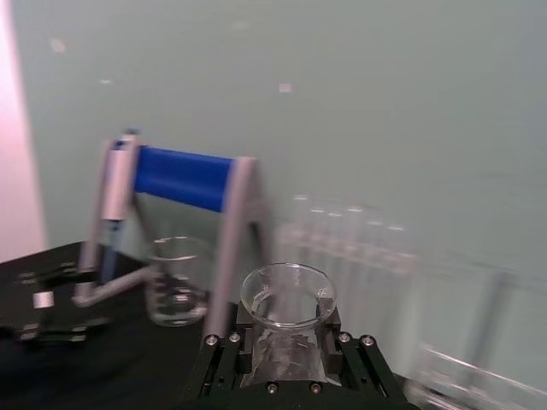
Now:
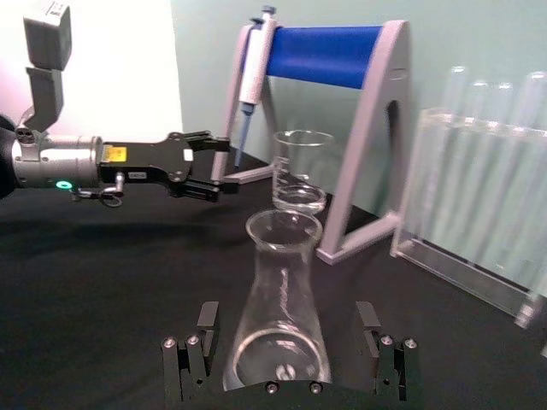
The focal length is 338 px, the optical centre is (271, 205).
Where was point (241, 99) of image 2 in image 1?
[106, 217]
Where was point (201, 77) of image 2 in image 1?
[63, 174]
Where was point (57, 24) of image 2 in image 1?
out of view
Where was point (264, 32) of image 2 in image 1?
[129, 152]
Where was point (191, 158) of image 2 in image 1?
[45, 303]
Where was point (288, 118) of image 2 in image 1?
[161, 221]
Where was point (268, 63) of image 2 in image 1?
[135, 180]
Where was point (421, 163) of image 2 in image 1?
hidden
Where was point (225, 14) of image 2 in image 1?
[87, 117]
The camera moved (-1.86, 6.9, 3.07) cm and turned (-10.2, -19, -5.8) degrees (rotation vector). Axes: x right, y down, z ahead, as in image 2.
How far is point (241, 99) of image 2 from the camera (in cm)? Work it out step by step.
In image 1: (106, 217)
Lens distortion: small
Corrected for the turn = (106, 217) rotated by (10.2, 19, 5.8) degrees = (231, 148)
Disparity in y = 148 - 99 = 49 px
Pixels from centre = 148 - 205 = -57 px
Depth = (focal length * move down - pixels from centre * move ahead) / disparity = (338 * 6.9 - (-57) * 3.07) / 49 = (2332.2 - (-174.99)) / 49 = 2507.19 / 49 = 51.2 cm
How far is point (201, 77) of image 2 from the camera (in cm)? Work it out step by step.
In image 1: (63, 174)
Lens distortion: small
Corrected for the turn = (63, 174) rotated by (10.2, 19, 5.8) degrees = (198, 106)
Disparity in y = 106 - 77 = 29 px
Pixels from centre = 106 - 205 = -99 px
Depth = (focal length * move down - pixels from centre * move ahead) / disparity = (338 * 6.9 - (-99) * 3.07) / 29 = (2332.2 - (-303.93)) / 29 = 2636.13 / 29 = 90.9 cm
